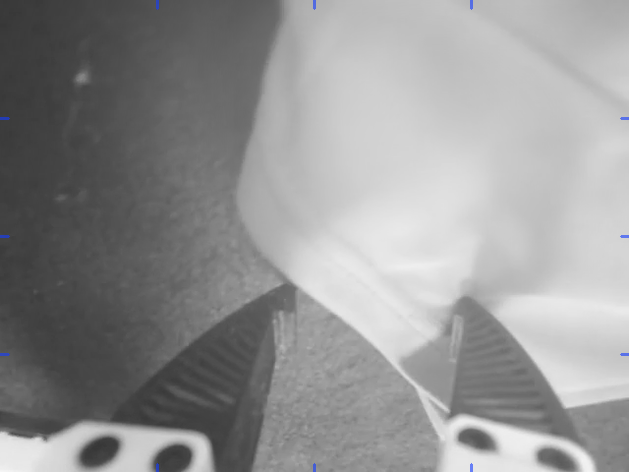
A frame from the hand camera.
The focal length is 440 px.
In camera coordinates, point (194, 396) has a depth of 9 cm.
